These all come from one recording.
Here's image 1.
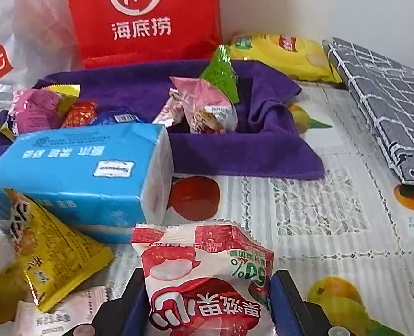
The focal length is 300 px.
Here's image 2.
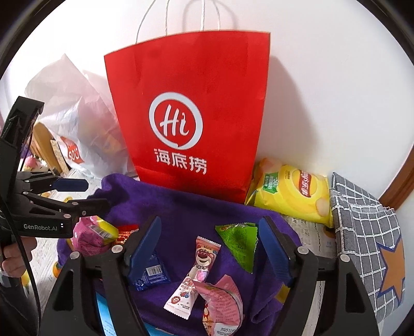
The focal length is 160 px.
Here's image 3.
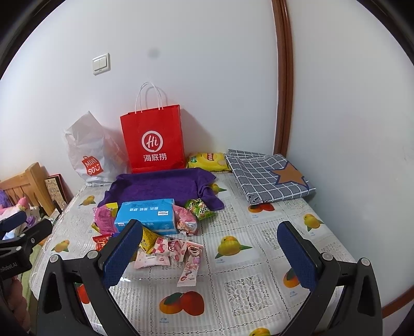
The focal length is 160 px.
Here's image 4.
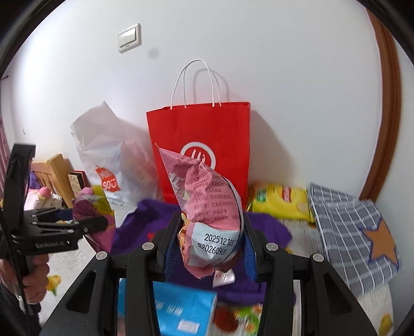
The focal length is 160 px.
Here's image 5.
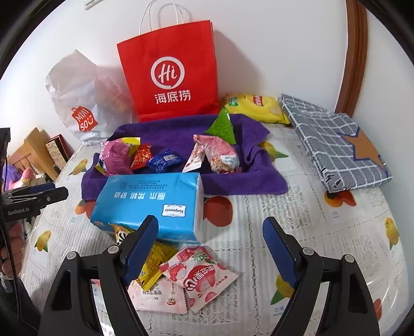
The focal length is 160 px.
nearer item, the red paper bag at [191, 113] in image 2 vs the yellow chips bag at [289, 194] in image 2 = the red paper bag
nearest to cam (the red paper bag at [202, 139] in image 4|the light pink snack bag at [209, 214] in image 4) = the light pink snack bag
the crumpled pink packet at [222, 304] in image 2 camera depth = 12.4 cm
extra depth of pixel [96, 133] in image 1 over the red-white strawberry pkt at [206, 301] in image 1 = 13.5 cm
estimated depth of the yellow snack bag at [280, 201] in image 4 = 37.6 cm
